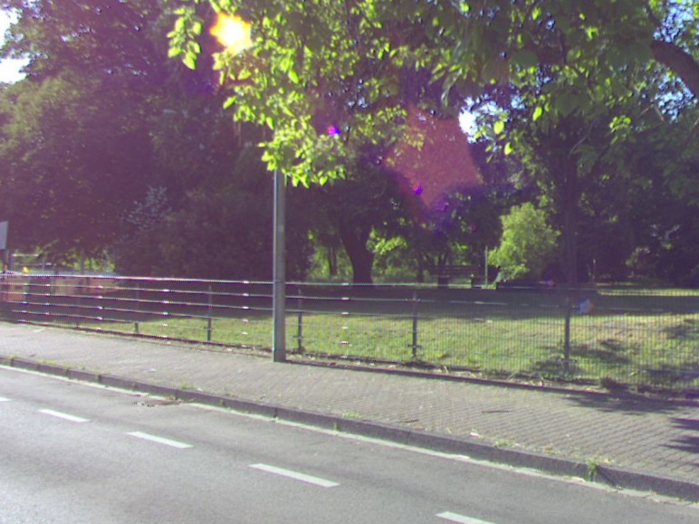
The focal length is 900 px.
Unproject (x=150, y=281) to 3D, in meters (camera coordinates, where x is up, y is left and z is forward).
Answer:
(-0.41, 4.27, 20.99)

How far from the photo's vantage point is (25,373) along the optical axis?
47.1ft

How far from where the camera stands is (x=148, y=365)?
1473 cm

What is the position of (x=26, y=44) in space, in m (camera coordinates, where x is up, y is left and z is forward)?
(7.18, 10.70, 32.65)

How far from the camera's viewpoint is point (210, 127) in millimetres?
24711

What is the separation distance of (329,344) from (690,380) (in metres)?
6.92

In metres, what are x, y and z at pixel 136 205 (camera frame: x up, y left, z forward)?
(1.51, 5.74, 26.24)

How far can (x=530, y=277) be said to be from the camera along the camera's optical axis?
99.6 ft

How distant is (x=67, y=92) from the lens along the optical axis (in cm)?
2599

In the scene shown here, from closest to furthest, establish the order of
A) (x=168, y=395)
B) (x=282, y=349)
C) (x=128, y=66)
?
(x=168, y=395)
(x=282, y=349)
(x=128, y=66)

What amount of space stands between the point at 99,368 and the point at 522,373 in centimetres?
663

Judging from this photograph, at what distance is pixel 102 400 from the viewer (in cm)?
1163

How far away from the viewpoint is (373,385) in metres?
11.3

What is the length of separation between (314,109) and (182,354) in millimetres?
5321

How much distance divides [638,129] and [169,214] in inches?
519

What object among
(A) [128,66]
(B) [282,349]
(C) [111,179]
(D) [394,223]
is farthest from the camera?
(A) [128,66]

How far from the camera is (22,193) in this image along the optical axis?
25.4 m

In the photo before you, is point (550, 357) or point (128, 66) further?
point (128, 66)

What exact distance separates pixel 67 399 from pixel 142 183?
1558cm

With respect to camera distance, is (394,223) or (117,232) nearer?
(394,223)

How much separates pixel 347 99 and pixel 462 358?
3.83 meters

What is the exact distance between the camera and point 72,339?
19.1 metres

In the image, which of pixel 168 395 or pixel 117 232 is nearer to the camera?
pixel 168 395
